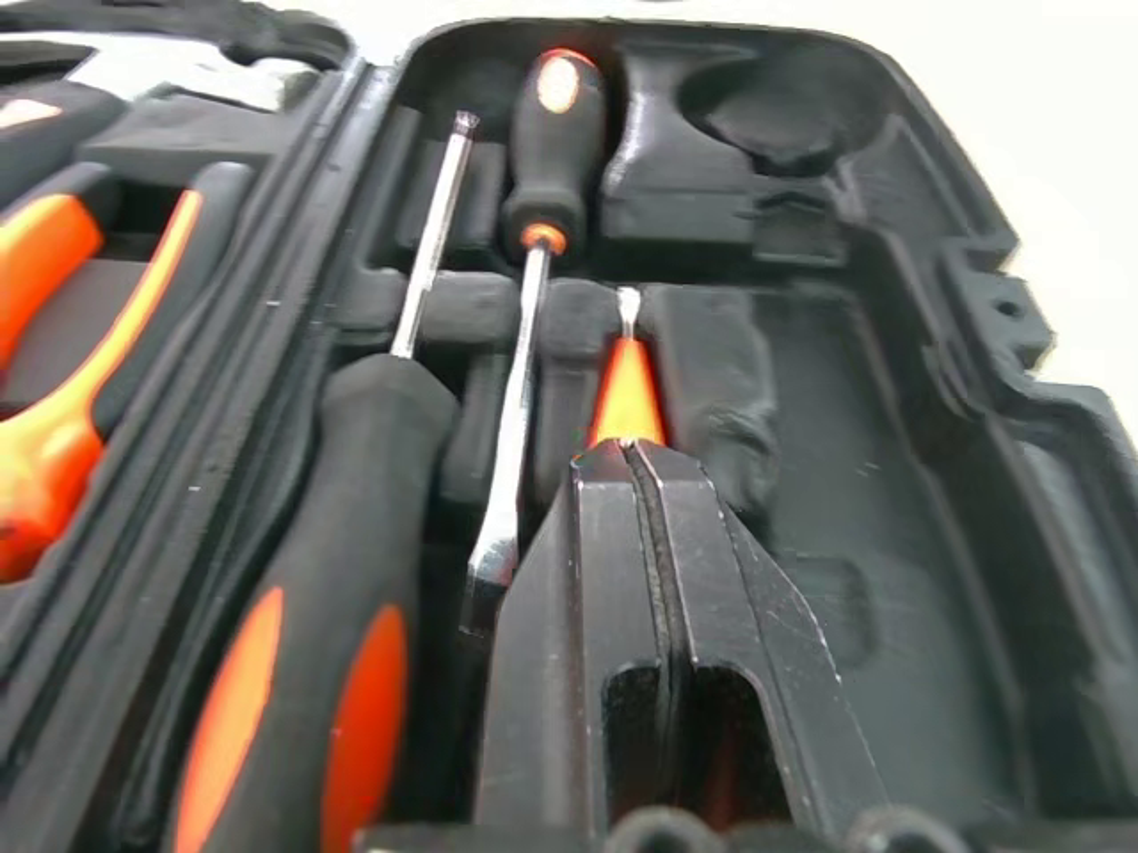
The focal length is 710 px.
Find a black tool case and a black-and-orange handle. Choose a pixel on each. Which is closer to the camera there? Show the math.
Black tool case: pixel (843, 493), depth: about 12.9 cm
Black-and-orange handle: pixel (294, 750), depth: about 8.1 cm
Comparison: 8.1 < 12.9
Closer: black-and-orange handle
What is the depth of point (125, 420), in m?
0.11
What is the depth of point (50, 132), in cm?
16.9
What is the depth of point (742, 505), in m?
0.11
